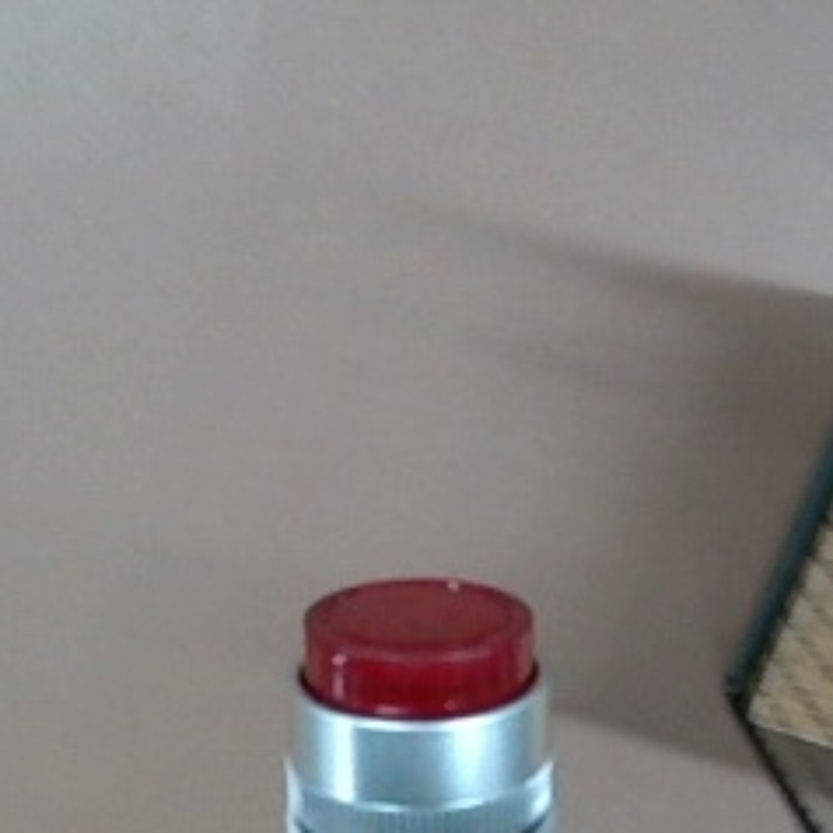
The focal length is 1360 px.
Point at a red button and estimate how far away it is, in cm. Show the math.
Position in the image: (393, 645)
Edge pixels: (306, 649), (533, 649)
Size in the image = 533 − 306 = 227 px
Actual size ≈ 2.3 cm
Distance from the camera = focal length × actual size / size in the image = 1360 × 2.3 / 227 = 13.8 cm
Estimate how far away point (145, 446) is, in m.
0.481
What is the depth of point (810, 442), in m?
0.495
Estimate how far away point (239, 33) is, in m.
0.446
